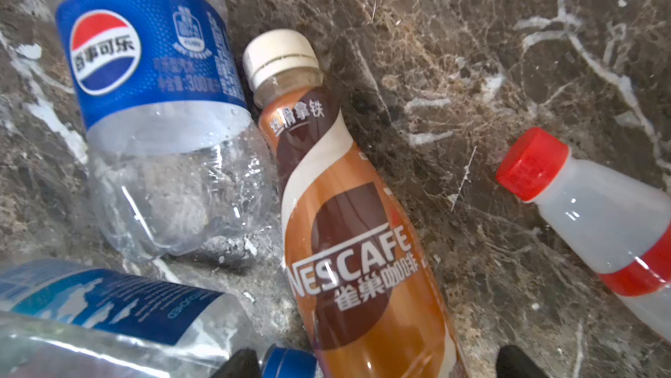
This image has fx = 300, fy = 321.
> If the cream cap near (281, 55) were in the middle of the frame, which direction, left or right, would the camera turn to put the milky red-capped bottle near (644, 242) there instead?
right
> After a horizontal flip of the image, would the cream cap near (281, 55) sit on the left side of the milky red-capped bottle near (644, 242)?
no
